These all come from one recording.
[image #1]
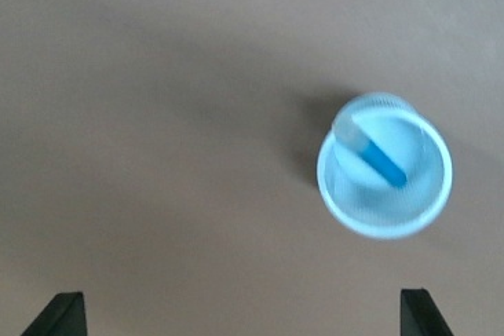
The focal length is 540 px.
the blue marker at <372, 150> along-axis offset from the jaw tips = 8.8 inches.
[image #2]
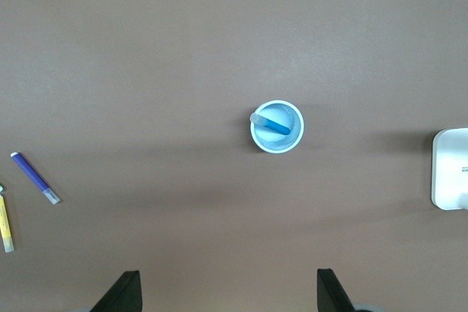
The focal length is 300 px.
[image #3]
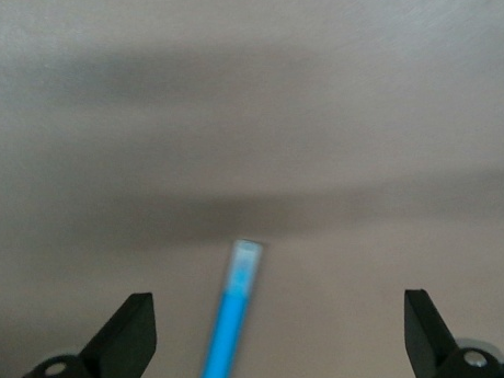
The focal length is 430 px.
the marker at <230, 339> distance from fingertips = 5.5 inches.
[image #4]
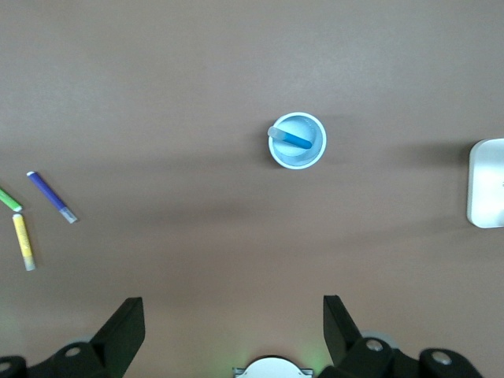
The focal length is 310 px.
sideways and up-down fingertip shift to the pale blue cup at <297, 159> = Right by 3.6 inches, up by 2.7 inches.
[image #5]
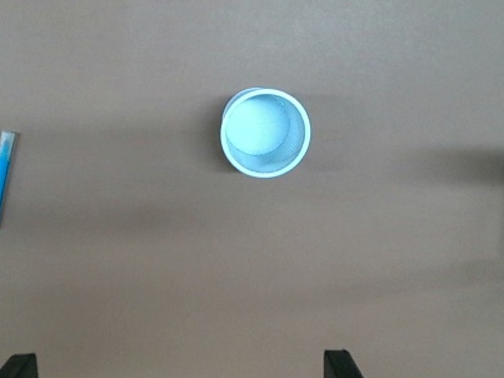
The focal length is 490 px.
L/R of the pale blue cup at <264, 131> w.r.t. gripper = Right.
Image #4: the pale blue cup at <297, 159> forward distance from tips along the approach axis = 15.0 inches.
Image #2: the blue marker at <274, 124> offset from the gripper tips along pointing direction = 15.4 inches.
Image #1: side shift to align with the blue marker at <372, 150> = Right by 3.2 inches.
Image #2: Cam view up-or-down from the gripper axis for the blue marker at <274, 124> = Up.
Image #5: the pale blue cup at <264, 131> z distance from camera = 22.5 inches.
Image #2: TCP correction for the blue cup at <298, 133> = Right by 3.9 inches, up by 2.9 inches.
